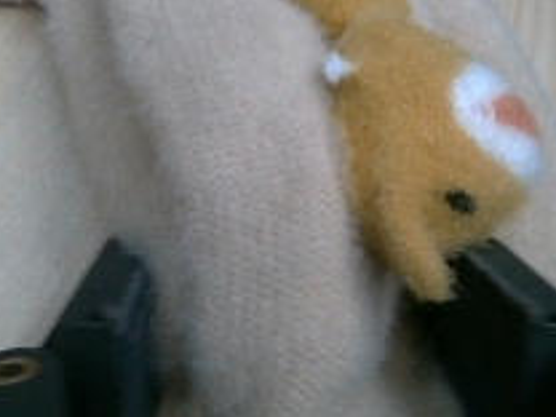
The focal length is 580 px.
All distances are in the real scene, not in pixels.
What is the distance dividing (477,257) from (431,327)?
0.015m

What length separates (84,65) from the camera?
0.326ft

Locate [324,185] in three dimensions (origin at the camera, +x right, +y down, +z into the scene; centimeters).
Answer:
(0.6, -0.3, 8.1)

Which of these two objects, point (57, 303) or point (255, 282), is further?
point (57, 303)

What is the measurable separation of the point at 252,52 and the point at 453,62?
1.17 inches

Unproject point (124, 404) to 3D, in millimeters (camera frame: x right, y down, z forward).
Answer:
(-19, 24, 69)

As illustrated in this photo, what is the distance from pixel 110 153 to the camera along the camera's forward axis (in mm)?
94

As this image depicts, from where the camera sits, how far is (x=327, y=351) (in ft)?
0.251

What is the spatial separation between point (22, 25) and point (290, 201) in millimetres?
91

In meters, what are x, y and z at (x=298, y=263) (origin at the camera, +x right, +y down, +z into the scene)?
(0.003, 0.007, 0.078)

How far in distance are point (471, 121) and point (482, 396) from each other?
0.039 metres

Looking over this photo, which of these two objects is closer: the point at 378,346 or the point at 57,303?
the point at 378,346

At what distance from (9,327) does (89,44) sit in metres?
0.053

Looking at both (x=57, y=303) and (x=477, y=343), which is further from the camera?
(x=57, y=303)

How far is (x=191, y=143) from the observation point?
0.082m

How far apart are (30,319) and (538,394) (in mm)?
84

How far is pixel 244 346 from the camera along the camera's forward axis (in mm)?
76

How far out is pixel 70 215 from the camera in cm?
11.5

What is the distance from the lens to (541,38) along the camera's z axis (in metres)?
0.166

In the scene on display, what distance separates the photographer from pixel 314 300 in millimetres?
77

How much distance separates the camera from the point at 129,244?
8.8cm
